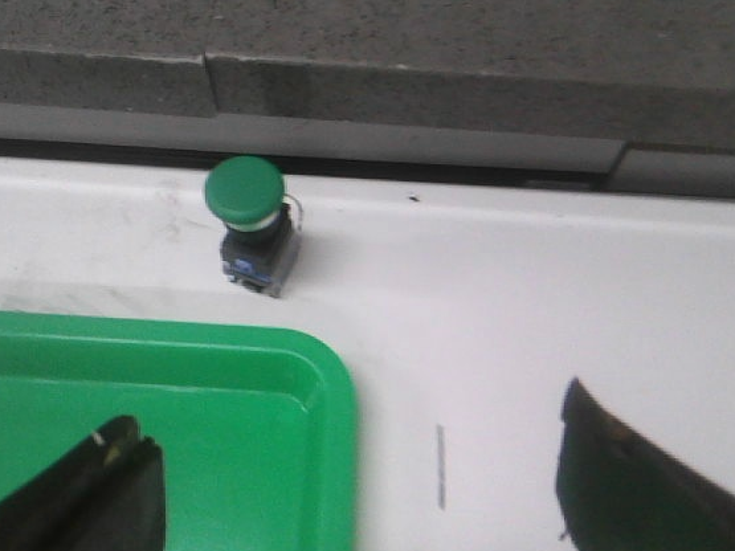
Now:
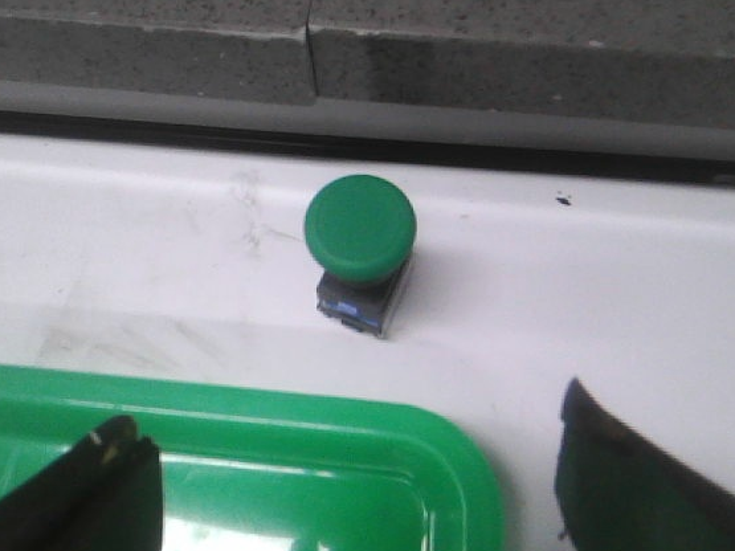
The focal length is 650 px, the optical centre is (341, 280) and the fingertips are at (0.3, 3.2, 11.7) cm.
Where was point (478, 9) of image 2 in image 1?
[324, 45]
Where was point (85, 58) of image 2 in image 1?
[42, 81]
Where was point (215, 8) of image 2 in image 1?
[138, 42]
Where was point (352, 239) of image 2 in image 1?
[239, 196]
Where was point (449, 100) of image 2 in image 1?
[313, 112]
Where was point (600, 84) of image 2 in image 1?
[412, 97]
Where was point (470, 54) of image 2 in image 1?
[321, 75]
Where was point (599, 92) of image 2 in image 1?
[413, 103]
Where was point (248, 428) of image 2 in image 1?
[168, 352]
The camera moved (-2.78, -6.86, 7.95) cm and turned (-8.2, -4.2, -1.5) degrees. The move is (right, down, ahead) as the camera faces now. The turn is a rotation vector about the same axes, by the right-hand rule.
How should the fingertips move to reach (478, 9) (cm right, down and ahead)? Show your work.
Match in image 1: (324, 45)
Lens distortion: small
With the camera's turn undone = (324, 45) rotated by (8.2, 4.2, 1.5) degrees = (380, -67)
Shift in x = 380 - 478 = -98 px
Pixels from centre = 380 - 341 = 39 px
Depth = (focal length · move right - pixels from centre · move ahead) / shift = (650 · (-2.78) - 39 · 7.95) / (-98) = (-1807 - 310.05) / (-98) = -2117.05 / (-98) = 21.6 cm
Right of the camera = (x - centre x) · depth / focal length = (478 - 341) · 21.6 / 650 = 4.6 cm
Down from the camera = (y - centre y) · depth / focal length = (9 - 280) · 21.6 / 650 = -9.0 cm
Offset = (right, down, depth) - fingertips = (4.6, -9.0, 21.6) - (0.3, 3.2, 11.7) = (4.3, -12.2, 9.9) cm
Would the fingertips close on that exact spot? no
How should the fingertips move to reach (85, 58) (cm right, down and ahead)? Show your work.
Match in image 1: (42, 81)
Lens distortion: small
With the camera's turn undone = (42, 81) rotated by (8.2, 4.2, 1.5) degrees = (90, -26)
Shift in y = -26 - 58 = -84 px
Pixels from centre = -26 - 280 = -306 px
Depth = (focal length · move down - pixels from centre · move ahead) / shift = (650 · (-6.86) - (-306) · 7.95) / (-84) = (-4459 - (-2432.7)) / (-84) = -2026.3 / (-84) = 24.1 cm
Right of the camera ≈ -9.4 cm
Down from the camera ≈ -8.1 cm
Offset = (right, down, depth) - fingertips = (-9.4, -8.1, 24.1) - (0.3, 3.2, 11.7) = (-9.7, -11.3, 12.4) cm
Would the fingertips close on that exact spot? no
